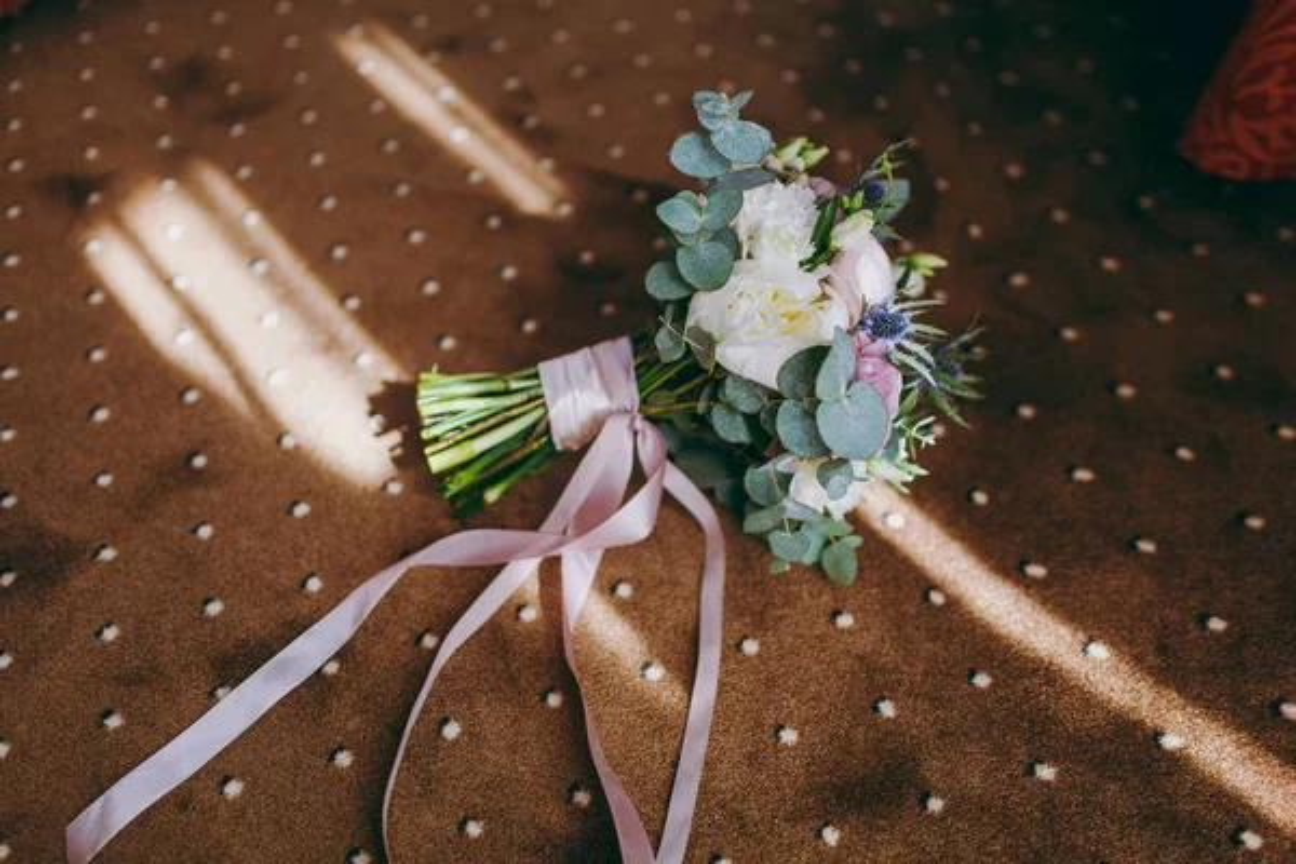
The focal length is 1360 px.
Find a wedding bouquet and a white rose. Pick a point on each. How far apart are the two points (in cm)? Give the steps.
Wedding bouquet: pixel (754, 351), depth ≈ 74.5 cm
White rose: pixel (767, 316), depth ≈ 74.1 cm
Offset in the image plane ≈ 2.0 cm
Depth offset = 74.5 - 74.1 = 0.4 cm
Distance = √(offset in the image plane² + depth offset²) = √(2.0² + 0.4²) = 2.0 cm
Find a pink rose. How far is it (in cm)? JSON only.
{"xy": [878, 372], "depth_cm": 74.1}
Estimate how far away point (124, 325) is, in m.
1.019
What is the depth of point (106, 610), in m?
0.883
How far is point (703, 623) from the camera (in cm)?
87.9
